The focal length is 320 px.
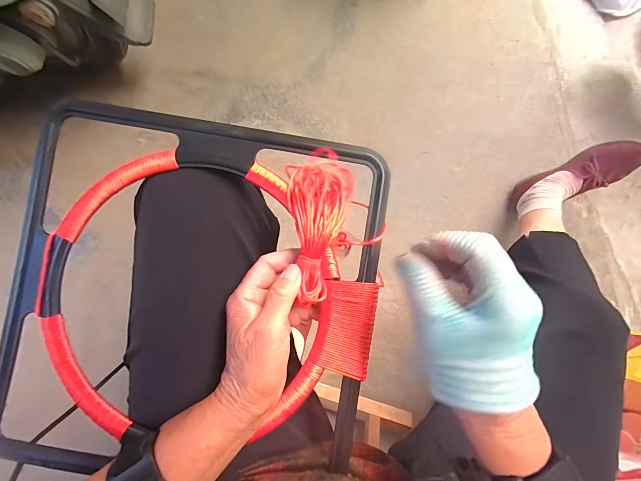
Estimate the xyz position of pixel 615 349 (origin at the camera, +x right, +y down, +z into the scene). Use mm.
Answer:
(348, 129, 372)

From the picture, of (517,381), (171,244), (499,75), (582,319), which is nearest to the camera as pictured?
(517,381)

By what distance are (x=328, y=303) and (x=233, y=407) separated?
0.368ft

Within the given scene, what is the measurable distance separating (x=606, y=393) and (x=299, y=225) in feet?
1.330

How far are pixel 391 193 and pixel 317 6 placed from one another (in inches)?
24.21

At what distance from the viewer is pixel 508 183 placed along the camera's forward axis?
2.623ft

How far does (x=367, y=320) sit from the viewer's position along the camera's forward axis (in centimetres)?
28.7

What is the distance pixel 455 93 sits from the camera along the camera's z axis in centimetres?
87.0

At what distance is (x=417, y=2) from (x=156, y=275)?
1.095 m

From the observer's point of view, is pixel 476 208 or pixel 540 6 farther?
pixel 540 6

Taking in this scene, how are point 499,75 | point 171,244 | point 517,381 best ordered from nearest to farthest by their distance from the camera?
point 517,381 < point 171,244 < point 499,75

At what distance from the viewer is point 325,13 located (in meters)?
0.932

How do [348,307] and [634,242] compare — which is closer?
[348,307]

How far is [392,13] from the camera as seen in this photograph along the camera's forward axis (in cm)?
95.6

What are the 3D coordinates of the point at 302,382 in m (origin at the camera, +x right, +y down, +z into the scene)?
(-0.017, 0.128, 0.284)

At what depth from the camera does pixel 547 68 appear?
88.8 centimetres

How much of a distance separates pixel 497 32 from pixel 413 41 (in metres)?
0.247

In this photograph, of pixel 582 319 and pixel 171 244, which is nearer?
pixel 171 244

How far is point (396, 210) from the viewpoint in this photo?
818mm

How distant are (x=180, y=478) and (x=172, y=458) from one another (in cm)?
1.5

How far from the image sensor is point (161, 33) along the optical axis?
0.891m

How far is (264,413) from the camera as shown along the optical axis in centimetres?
25.1

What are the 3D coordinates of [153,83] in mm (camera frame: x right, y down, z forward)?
(-478, -448, 901)
